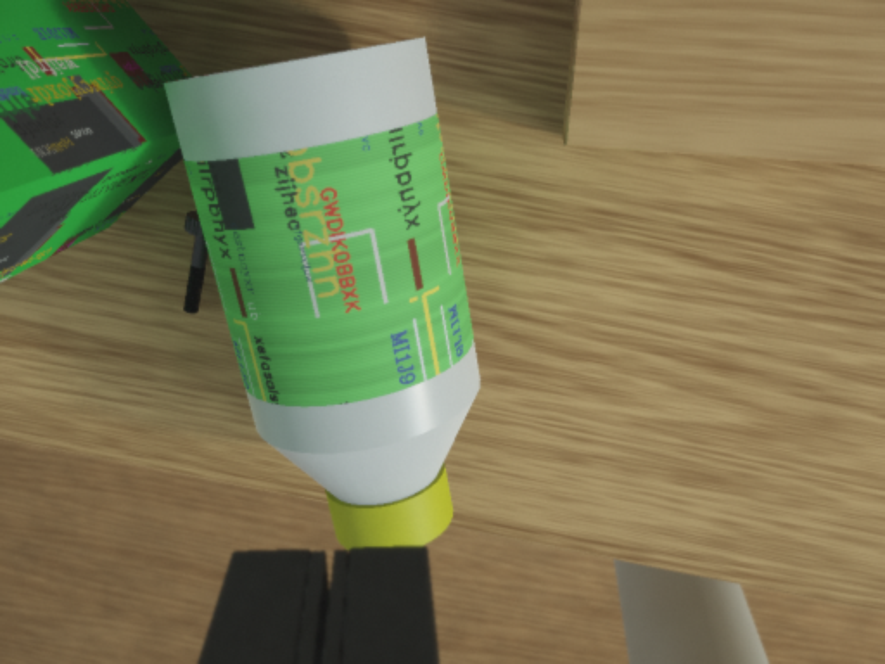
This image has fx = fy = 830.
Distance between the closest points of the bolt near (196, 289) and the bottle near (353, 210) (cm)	1.2
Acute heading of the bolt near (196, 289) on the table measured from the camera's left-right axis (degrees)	75
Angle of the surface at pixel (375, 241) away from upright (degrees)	59
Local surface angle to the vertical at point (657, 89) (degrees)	90
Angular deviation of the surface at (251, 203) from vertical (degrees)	74
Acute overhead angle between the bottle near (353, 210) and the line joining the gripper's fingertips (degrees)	81
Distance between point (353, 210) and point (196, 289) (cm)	7.6
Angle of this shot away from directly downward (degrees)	22
